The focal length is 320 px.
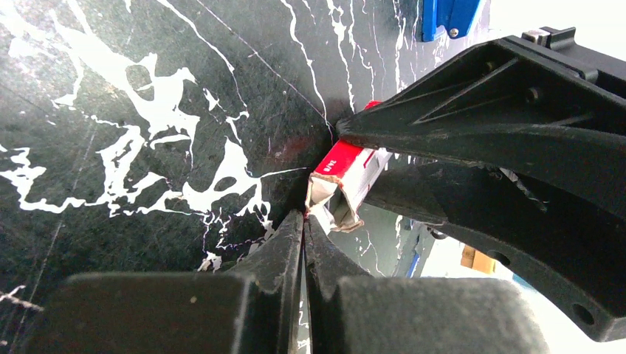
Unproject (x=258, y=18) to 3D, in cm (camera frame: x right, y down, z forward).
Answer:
(-1.7, -5.5, 10.9)

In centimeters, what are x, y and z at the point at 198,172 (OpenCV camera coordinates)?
(-3.5, -0.2, 10.2)

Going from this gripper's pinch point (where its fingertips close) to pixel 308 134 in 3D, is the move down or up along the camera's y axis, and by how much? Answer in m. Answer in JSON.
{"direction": "up", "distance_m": 0.039}

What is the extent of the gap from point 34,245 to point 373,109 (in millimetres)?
135

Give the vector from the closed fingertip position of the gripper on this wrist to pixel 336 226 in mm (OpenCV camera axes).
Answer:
(17, 4, 2)

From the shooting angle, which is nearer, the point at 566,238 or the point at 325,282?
the point at 325,282

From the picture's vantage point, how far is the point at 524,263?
131mm

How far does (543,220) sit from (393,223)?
152 millimetres

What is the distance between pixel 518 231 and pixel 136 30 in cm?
15.5

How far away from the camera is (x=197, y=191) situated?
0.10 m

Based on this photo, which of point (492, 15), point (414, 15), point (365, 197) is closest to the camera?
point (365, 197)

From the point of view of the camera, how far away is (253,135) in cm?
11.8

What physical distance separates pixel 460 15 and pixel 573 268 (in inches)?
7.52

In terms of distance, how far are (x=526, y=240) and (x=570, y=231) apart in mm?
17

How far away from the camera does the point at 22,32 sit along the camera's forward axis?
0.06 m

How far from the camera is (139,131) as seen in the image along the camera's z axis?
0.274ft

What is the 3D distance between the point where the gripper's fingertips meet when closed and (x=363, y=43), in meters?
0.10

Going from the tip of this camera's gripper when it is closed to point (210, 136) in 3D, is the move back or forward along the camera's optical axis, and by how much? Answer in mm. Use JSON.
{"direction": "back", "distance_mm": 47}

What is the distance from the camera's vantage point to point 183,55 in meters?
0.09

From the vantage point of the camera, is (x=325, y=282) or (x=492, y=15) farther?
(x=492, y=15)

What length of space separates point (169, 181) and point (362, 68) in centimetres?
12.7

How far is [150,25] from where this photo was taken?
80mm

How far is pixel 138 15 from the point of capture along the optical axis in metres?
0.08

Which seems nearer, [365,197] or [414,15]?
[365,197]

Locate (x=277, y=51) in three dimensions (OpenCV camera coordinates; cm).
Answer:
(-1.1, -4.9, 12.0)

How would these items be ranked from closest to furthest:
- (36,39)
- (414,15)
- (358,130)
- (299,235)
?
(36,39), (299,235), (358,130), (414,15)

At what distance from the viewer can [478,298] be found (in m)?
0.03
